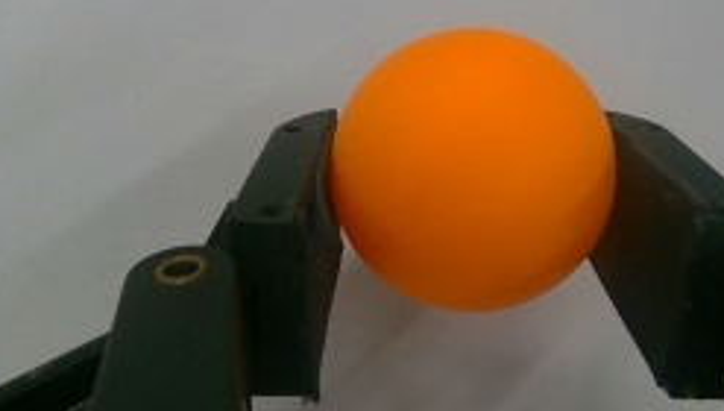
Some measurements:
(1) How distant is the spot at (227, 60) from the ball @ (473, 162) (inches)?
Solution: 4 in
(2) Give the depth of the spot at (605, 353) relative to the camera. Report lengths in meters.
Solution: 0.12 m
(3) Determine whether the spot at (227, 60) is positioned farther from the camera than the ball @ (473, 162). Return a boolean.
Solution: True
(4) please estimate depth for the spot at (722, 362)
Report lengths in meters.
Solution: 0.07 m
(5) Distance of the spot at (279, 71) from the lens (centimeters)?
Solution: 15 cm
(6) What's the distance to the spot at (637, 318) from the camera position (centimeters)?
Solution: 8 cm
